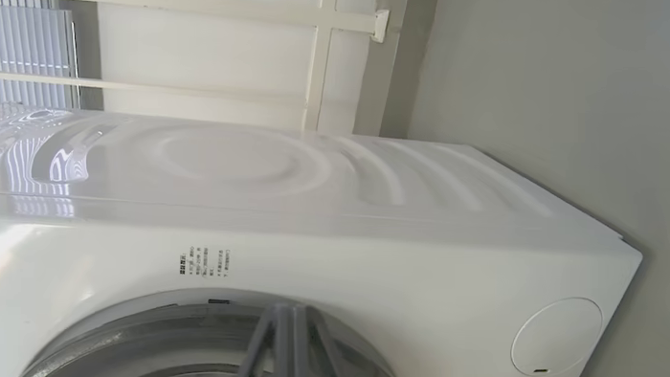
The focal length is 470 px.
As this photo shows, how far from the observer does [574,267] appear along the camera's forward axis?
481mm

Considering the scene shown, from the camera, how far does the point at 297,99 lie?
1188 millimetres

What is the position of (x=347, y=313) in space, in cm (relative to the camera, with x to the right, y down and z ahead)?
(1.4, 12.3, 45.4)

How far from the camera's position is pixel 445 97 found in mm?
1036

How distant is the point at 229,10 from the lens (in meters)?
1.027

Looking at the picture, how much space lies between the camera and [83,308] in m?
0.401

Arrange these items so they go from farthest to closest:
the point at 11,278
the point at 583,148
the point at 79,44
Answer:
the point at 79,44 > the point at 583,148 > the point at 11,278

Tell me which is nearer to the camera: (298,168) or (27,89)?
(298,168)

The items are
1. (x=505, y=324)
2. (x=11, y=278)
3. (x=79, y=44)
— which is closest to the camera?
(x=11, y=278)

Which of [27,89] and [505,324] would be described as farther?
[27,89]

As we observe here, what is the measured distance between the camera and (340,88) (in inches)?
47.66

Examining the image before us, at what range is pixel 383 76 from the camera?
115.3cm

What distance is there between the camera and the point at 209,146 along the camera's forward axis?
1.935 feet

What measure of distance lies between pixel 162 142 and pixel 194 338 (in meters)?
0.291

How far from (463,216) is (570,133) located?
260 mm

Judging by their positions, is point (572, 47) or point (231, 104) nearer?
point (572, 47)

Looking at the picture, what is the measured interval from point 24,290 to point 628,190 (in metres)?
0.632

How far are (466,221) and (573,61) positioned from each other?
0.322m

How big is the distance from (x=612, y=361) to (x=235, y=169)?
1.559 ft

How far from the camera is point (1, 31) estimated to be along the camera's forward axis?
3.369 feet

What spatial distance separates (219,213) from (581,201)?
45.2 cm

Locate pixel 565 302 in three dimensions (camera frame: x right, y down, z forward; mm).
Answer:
(235, 118, 497)

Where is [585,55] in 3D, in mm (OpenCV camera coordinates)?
(316, -166, 651)
